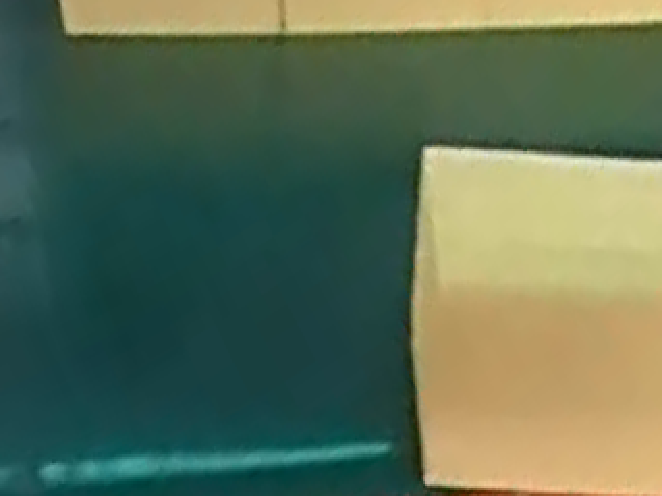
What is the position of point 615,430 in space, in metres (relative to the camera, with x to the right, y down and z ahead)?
(0.131, 0.084, 0.736)

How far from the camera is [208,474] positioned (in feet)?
2.571

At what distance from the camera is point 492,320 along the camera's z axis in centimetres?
71.3

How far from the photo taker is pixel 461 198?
0.757m

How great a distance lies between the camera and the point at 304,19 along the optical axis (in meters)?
1.241

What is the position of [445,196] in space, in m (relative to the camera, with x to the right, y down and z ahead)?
(0.054, -0.025, 0.762)

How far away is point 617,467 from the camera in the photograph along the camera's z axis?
2.447 feet

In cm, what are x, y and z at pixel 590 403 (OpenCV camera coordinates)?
(11.8, 7.1, 73.1)

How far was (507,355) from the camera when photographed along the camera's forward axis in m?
0.721

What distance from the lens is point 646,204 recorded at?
0.759 meters

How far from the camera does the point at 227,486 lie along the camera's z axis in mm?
764

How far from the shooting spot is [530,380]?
726 mm
